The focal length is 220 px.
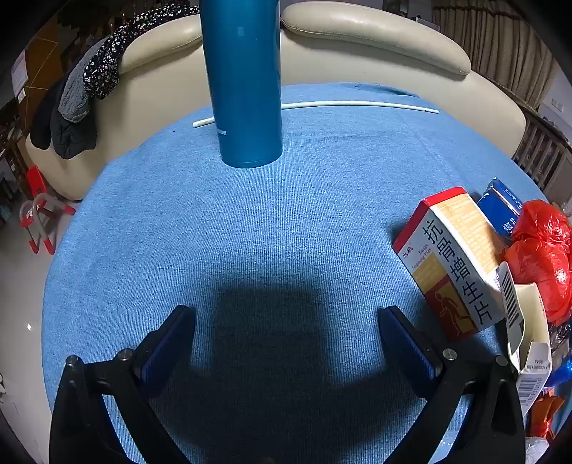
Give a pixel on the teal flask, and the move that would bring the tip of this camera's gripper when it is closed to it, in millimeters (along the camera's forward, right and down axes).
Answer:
(247, 82), offset (4, -29, -160)

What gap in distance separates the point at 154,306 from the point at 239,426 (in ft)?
0.278

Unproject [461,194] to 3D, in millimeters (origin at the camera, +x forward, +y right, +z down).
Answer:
(103, 112, -32)

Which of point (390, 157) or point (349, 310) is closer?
point (349, 310)

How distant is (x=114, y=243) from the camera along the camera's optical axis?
142 mm

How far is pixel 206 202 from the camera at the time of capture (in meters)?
0.167

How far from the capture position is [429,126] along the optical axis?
0.995 ft

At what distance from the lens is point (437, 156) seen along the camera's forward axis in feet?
0.749

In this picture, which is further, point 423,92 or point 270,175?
point 423,92

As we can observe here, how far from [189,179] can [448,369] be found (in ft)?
0.741

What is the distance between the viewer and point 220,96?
14.5 cm

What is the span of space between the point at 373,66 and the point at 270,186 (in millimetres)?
502

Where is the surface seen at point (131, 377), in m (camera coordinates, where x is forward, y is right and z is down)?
(0.049, -0.051, 0.044)

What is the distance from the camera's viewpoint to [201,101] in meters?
0.495

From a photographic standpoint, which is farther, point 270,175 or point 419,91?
point 419,91

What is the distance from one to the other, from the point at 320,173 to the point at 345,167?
1.13 inches

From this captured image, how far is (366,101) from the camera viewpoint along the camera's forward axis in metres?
0.337

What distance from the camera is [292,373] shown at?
9.6cm
